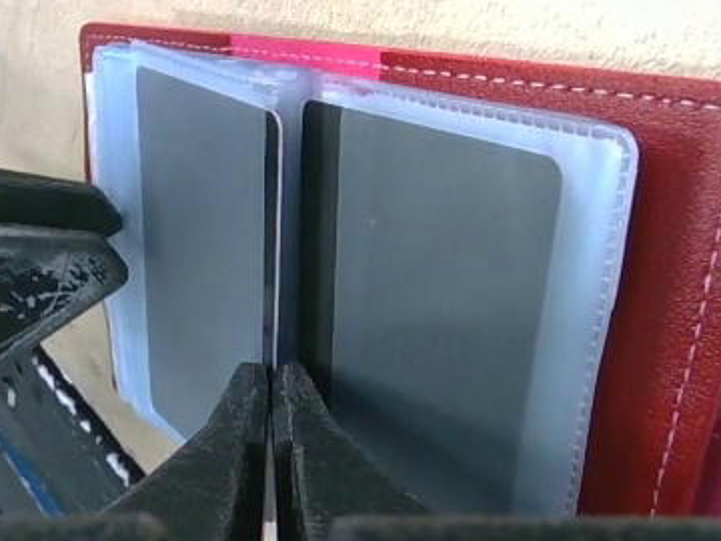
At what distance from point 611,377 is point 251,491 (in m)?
0.052

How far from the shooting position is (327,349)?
0.462 ft

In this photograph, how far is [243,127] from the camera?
0.454 feet

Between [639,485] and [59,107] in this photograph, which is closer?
[639,485]

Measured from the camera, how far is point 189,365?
0.174 metres

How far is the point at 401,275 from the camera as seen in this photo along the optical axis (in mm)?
123

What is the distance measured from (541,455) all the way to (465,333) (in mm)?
20

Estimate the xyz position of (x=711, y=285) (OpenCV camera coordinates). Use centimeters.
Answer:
(4.1, 0.2, 9.7)

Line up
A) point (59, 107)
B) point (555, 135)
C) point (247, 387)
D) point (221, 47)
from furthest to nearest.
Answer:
point (59, 107), point (221, 47), point (247, 387), point (555, 135)

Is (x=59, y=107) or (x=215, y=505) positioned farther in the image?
(x=59, y=107)

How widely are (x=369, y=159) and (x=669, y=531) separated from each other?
0.094 m

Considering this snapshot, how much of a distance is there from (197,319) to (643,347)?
0.094 meters

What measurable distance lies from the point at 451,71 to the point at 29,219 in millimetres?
105

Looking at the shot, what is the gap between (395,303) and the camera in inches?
4.96

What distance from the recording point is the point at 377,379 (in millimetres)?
133

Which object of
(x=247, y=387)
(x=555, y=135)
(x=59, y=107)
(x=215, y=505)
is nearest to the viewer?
(x=215, y=505)

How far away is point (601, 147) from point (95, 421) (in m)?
0.205

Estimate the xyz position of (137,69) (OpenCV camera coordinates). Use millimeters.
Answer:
(-46, -42, 160)

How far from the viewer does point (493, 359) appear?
0.374ft

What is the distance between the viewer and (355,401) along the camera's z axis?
138mm

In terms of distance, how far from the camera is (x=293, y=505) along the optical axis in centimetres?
8.1

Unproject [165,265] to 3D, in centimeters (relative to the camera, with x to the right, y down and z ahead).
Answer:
(-4.3, -0.1, 17.1)

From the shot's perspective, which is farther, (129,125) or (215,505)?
(129,125)
